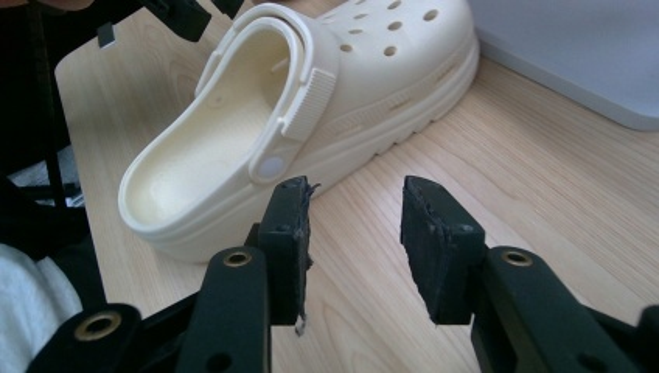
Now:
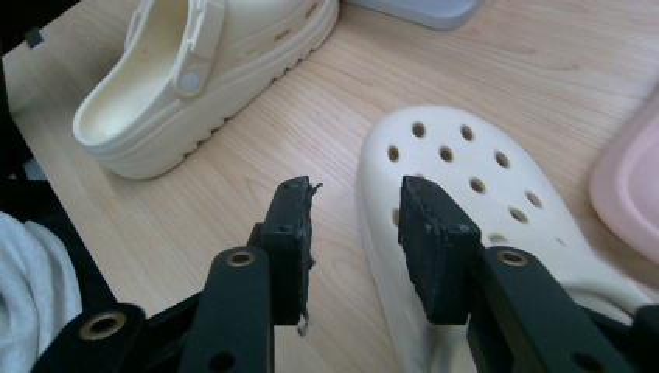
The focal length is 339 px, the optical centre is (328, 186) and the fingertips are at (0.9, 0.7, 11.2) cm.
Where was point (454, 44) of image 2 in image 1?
[653, 156]
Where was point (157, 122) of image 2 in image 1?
[220, 211]
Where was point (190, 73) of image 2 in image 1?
[273, 158]
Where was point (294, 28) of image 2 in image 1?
[417, 97]
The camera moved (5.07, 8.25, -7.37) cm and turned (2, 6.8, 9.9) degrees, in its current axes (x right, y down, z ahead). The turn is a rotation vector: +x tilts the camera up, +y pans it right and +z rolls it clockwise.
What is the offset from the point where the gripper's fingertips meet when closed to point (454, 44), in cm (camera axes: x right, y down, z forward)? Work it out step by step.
In image 1: (653, 156)
Lens distortion: small
Corrected for the turn = (653, 156) rotated by (-2, -6.8, -9.9) degrees = (575, 124)
Parallax in x = 575 - 454 = 121 px
Pixels from centre = 575 - 328 = 247 px
Depth = (focal length * move right - pixels from centre * move ahead) / parallax = (339 * 5.07 - 247 * (-7.37)) / 121 = (1718.73 - (-1820.39)) / 121 = 3539.12 / 121 = 29.2 cm
Right of the camera ≈ 11.0 cm
Down from the camera ≈ -12.4 cm
Offset = (right, down, depth) - fingertips = (11.0, -12.4, 29.2) - (0.9, 0.7, 11.2) = (10.1, -13.1, 18.0) cm
If I closed now, would that point be between the fingertips? no
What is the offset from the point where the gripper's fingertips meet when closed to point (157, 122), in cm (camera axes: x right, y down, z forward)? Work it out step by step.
In image 1: (220, 211)
Lens distortion: small
Corrected for the turn = (220, 211) rotated by (-2, -6.8, -9.9) degrees = (181, 247)
Parallax in y = 247 - 122 = 125 px
Pixels from centre = 247 - 186 = 61 px
Depth = (focal length * move down - pixels from centre * move ahead) / parallax = (339 * 8.25 - 61 * (-7.37)) / 125 = (2796.75 - (-449.57)) / 125 = 3246.32 / 125 = 26.0 cm
Right of the camera = (x - centre x) * depth / focal length = (157 - 328) * 26.0 / 339 = -13.1 cm
Down from the camera = (y - centre y) * depth / focal length = (122 - 186) * 26.0 / 339 = -4.9 cm
Offset = (right, down, depth) - fingertips = (-13.1, -4.9, 26.0) - (0.9, 0.7, 11.2) = (-14.0, -5.6, 14.8) cm
If I closed now, would that point be between the fingertips? no
